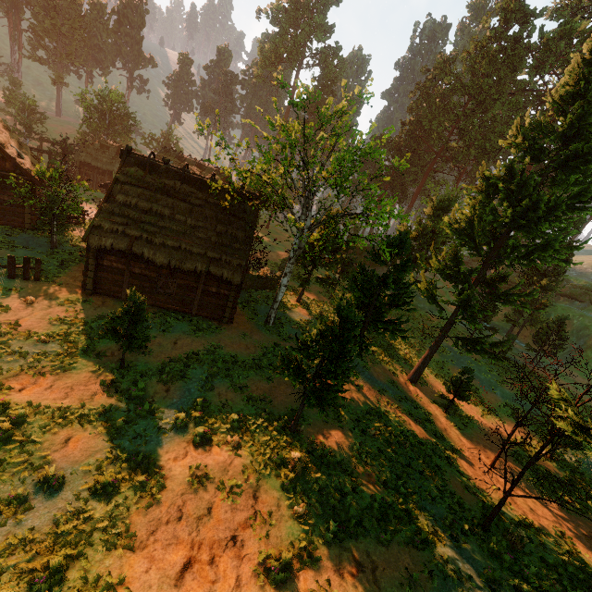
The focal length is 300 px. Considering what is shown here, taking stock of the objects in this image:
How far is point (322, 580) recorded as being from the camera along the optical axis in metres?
7.70

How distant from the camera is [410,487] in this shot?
38.9ft

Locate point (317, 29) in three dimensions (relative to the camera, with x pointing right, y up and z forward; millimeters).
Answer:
(4083, 50121, 55594)

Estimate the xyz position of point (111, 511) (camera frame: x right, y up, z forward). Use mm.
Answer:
(-4644, -5436, 7449)

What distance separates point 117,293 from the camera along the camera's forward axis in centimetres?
1720

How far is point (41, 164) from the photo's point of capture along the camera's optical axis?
4275cm

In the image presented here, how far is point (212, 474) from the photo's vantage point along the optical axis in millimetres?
9391

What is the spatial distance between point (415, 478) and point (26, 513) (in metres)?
12.8

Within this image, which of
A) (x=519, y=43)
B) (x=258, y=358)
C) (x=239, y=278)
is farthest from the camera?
(x=519, y=43)

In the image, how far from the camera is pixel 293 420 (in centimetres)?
1228

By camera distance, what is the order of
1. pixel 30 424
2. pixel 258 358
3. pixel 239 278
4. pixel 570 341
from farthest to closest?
1. pixel 570 341
2. pixel 239 278
3. pixel 258 358
4. pixel 30 424

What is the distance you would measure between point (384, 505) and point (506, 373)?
81.9 ft

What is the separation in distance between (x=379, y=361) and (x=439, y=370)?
817 cm

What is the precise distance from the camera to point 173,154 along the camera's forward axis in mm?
40219

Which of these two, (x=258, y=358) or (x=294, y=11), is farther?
(x=294, y=11)

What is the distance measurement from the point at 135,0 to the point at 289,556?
3834 inches

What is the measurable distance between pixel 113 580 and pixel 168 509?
6.78 feet

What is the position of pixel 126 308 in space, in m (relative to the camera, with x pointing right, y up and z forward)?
(-6.46, -0.48, 11.27)

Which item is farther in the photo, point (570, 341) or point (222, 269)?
point (570, 341)

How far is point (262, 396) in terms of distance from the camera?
13.8 m

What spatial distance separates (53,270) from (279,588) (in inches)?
774

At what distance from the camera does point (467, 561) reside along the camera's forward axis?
30.6ft

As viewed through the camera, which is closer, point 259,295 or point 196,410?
point 196,410
